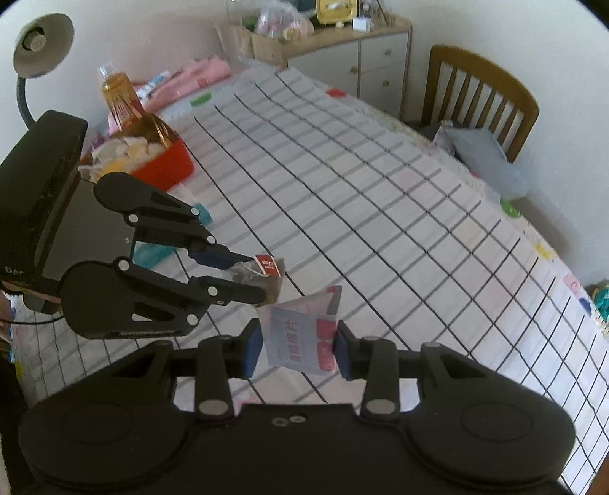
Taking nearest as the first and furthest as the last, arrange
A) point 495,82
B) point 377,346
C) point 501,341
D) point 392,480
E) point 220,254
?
point 392,480, point 377,346, point 220,254, point 501,341, point 495,82

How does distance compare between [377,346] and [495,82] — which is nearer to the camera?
[377,346]

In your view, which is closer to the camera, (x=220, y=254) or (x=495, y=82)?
(x=220, y=254)

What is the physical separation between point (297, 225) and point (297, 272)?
64 millimetres

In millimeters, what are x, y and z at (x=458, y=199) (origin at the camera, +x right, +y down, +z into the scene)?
(219, -83, 336)

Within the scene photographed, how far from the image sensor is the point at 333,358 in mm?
132

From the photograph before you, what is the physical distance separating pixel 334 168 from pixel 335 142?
0.063 metres

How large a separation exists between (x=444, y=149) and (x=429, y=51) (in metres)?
0.467

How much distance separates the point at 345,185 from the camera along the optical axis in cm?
36.4

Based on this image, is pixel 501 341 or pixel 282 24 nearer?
pixel 501 341

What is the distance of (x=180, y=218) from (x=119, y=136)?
38.4 centimetres

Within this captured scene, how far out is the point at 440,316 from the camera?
265 mm

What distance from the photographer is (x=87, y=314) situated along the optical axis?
0.120 metres

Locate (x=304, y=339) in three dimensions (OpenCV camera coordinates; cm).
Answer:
(0.3, 3.9, 13.5)

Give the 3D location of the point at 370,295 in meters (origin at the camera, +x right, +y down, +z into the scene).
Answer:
(0.075, 0.036, 0.286)

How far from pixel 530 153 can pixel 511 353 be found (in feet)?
2.878

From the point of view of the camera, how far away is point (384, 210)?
338mm

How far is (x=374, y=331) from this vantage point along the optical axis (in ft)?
0.875

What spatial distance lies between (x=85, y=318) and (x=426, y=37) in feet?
3.951

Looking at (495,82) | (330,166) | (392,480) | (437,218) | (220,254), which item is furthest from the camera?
(495,82)

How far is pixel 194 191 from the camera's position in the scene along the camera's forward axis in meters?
0.389

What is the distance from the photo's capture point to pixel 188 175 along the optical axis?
0.406m

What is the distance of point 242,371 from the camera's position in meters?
0.092
